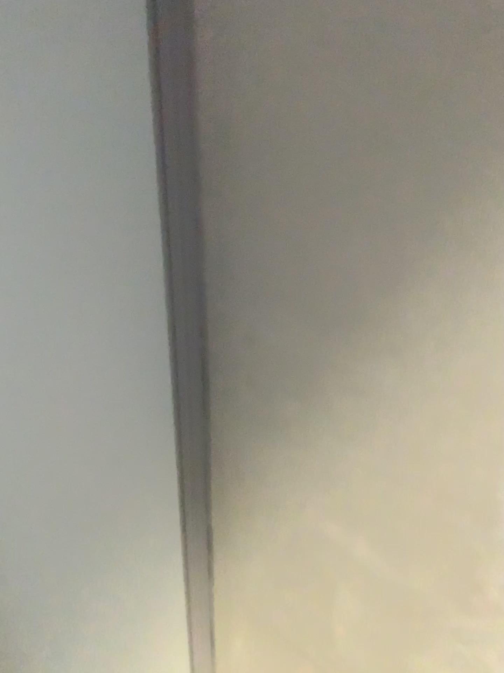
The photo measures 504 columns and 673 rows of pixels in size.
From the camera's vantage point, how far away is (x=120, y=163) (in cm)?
43

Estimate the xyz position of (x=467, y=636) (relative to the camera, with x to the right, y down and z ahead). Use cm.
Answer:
(21, 29, 53)

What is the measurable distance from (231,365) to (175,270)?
0.47ft

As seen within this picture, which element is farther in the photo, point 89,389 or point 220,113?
point 220,113

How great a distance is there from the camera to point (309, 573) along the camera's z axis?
642mm

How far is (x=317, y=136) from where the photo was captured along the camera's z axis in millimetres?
463

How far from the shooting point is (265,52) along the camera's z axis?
0.47m

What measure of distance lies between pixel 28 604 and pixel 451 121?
49 cm

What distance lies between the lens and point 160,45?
440 mm

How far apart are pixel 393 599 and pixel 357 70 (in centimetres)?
50

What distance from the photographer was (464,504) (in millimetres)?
487

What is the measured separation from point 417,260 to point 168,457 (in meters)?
0.33

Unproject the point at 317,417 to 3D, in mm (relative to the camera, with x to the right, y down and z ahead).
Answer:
(67, 89, 563)

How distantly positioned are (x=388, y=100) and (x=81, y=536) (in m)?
0.44

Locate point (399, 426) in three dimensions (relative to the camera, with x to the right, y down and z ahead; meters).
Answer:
(0.13, 0.09, 0.50)

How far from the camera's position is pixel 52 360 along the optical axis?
421 mm

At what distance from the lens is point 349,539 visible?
588 mm

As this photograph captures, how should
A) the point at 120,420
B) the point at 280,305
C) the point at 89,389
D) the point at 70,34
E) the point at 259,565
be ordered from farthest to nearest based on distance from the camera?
the point at 259,565, the point at 280,305, the point at 120,420, the point at 89,389, the point at 70,34

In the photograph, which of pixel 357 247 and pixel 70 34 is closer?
pixel 70 34

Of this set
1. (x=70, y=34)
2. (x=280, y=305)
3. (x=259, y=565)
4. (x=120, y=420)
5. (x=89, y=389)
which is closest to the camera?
(x=70, y=34)

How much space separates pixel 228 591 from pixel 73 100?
0.64 metres

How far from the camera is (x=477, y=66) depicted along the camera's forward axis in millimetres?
374
